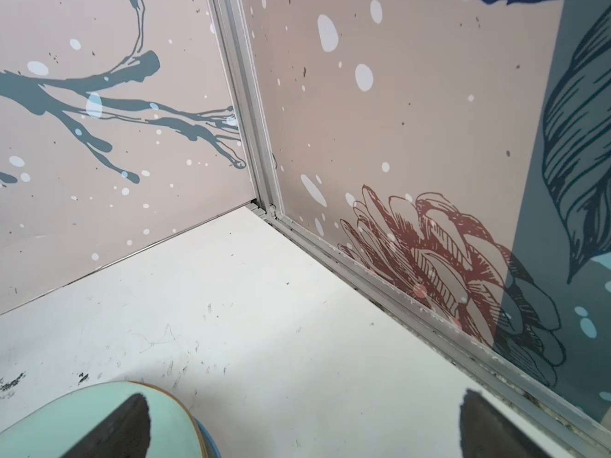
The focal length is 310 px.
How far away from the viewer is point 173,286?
1.298 ft

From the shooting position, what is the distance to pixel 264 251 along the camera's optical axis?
0.429 meters

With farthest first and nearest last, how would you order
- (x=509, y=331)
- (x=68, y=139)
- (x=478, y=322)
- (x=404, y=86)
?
(x=68, y=139)
(x=478, y=322)
(x=509, y=331)
(x=404, y=86)

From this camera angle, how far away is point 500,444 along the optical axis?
7.1 centimetres

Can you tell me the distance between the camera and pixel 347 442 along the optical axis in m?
0.222

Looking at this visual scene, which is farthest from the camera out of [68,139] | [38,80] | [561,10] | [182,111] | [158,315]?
[182,111]

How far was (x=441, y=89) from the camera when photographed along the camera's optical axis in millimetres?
237

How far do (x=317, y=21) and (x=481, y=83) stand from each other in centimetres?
18.3

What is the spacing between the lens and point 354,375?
262 millimetres

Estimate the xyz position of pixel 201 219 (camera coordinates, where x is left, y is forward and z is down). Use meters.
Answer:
(0.188, 0.560, -0.016)

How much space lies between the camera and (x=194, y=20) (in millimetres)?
451

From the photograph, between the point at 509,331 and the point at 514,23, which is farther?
the point at 509,331

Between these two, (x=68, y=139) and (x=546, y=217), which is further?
(x=68, y=139)

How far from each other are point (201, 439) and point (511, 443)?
0.612 ft

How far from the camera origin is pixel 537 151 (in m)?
0.202

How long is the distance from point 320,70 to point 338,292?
0.230 metres

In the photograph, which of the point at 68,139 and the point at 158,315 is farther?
the point at 68,139

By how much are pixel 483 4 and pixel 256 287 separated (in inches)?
12.36

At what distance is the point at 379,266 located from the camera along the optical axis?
1.347 feet

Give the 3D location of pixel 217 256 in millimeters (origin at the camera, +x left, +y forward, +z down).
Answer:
(124, 437, 36)

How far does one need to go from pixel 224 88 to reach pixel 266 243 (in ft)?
0.833

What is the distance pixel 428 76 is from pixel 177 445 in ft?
1.000

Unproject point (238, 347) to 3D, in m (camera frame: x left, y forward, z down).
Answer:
(0.066, 0.303, 0.109)
